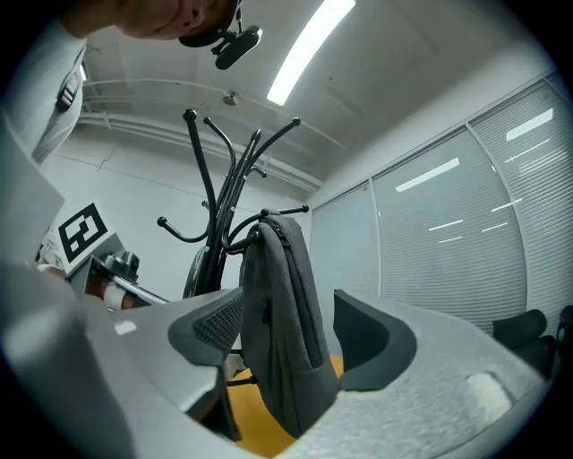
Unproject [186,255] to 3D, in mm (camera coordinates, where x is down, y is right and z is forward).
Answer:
(374, -1272, 1470)

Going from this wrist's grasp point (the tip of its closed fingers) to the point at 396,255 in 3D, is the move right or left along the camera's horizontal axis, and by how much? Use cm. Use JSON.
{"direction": "right", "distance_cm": 86.8}

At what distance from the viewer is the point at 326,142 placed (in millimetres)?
2152

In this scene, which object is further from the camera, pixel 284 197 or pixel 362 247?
pixel 284 197

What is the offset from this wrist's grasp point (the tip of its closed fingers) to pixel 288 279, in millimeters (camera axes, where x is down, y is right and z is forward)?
(13, 9, 53)

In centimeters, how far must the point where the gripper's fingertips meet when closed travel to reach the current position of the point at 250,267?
17.2

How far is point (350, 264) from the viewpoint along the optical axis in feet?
4.186

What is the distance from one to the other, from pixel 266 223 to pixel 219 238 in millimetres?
113

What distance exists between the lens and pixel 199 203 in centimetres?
168.9

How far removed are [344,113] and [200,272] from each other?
2.495 metres

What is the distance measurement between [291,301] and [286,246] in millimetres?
74

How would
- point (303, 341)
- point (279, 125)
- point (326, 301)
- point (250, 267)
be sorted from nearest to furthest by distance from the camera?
1. point (303, 341)
2. point (250, 267)
3. point (326, 301)
4. point (279, 125)

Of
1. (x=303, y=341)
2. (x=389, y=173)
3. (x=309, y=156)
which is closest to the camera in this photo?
(x=303, y=341)

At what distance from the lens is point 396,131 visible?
103.3 centimetres

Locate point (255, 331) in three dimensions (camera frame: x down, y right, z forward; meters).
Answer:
(0.207, -0.061, 0.223)

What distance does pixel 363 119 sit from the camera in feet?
4.887

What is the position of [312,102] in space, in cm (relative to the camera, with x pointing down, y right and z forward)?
(-180.4, 36.8, 156.8)

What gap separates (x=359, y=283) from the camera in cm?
111.3

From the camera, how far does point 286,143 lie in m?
2.135

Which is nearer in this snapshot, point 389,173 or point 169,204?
point 389,173

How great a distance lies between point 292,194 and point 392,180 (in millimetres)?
1647

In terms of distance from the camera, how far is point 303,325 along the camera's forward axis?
0.135 metres

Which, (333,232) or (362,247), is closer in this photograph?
(362,247)

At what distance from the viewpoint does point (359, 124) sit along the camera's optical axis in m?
1.558

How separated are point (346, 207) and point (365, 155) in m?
0.696

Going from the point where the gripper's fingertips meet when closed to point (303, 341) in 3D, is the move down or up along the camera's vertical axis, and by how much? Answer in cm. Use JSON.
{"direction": "down", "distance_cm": 7.9}

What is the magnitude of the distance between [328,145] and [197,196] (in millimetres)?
2326
